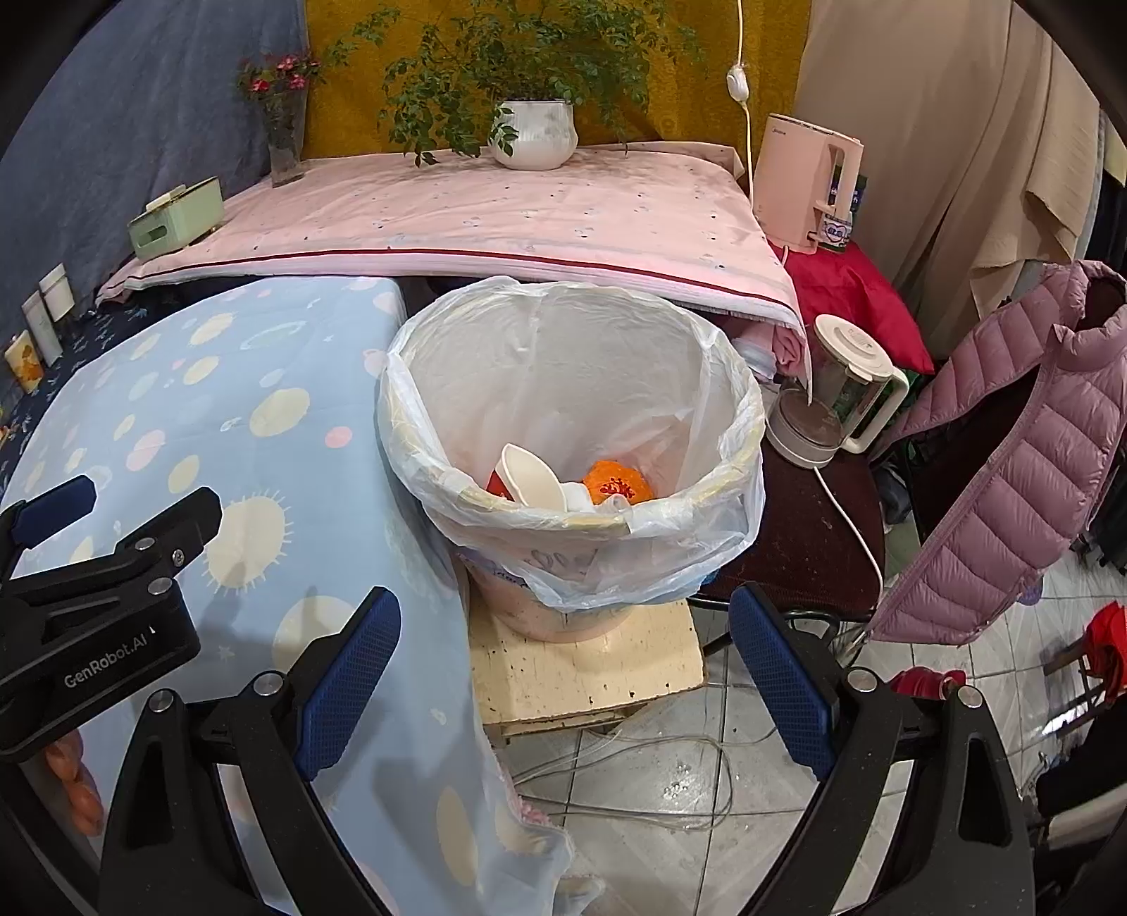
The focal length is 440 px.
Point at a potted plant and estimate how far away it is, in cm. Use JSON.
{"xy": [532, 134], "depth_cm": 57.3}
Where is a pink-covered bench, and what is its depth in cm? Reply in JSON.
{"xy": [493, 218], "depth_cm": 42.9}
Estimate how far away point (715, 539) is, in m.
0.25
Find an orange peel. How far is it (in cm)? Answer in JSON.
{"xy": [616, 483], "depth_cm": 43.6}
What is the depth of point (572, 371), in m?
0.41
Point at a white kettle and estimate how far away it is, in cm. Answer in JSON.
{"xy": [838, 394], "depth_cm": 55.8}
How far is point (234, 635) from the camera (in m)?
0.16
